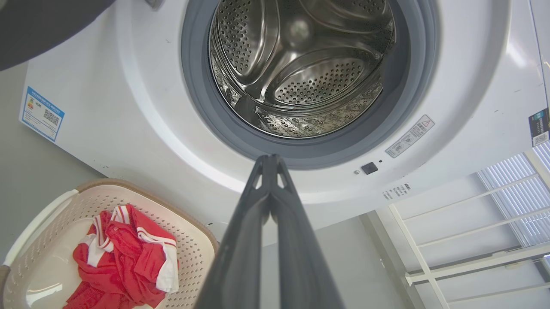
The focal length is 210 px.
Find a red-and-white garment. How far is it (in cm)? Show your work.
Pixel: (125, 256)
Edges: (73, 256), (176, 256)
Span in the image = 176 − 73 = 103 px
Physical span ≈ 17.2 cm
Distance = focal length × physical span ÷ span in the image = 210 × 17.2 ÷ 103 = 35.1 cm
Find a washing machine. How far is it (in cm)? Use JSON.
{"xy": [155, 105], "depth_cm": 35.5}
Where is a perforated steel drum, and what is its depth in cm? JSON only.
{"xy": [298, 50], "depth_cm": 64.7}
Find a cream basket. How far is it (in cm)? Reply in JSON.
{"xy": [41, 280], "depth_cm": 33.2}
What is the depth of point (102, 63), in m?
0.299
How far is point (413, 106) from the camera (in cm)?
30.7
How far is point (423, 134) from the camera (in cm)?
33.5
